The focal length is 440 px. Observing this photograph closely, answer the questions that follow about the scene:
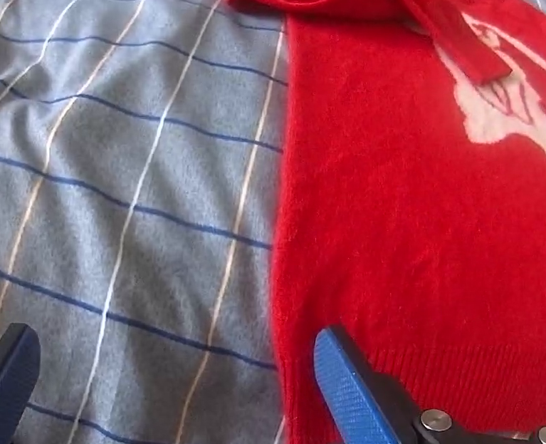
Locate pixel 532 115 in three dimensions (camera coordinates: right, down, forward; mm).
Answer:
(207, -78, 292)

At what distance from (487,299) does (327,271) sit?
91 millimetres

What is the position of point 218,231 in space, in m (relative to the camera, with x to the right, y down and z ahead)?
(-0.024, 0.004, 0.196)

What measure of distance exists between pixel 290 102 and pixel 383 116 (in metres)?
0.055

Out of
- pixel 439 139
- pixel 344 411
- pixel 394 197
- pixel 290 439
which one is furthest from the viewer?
pixel 439 139

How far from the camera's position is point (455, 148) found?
245mm

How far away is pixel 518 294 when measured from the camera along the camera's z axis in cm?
21.2

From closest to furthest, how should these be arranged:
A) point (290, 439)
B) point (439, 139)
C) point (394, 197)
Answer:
point (290, 439)
point (394, 197)
point (439, 139)

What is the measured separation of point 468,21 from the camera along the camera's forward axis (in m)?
0.359

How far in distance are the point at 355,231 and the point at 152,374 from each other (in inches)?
4.38

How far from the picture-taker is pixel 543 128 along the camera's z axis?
286 mm

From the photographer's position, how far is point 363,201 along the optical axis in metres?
0.212

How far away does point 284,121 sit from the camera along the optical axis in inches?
9.11

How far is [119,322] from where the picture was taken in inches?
6.84

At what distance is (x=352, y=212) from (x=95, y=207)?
0.391 ft

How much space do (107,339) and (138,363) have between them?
0.017m

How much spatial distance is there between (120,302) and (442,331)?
0.150m

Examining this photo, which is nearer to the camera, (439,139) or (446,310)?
(446,310)

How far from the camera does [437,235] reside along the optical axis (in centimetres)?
21.3

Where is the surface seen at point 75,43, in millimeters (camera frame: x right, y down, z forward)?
(-116, -110, 232)

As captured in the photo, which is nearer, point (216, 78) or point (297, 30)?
point (216, 78)

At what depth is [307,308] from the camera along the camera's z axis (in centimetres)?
18.9

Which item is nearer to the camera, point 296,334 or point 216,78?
point 296,334
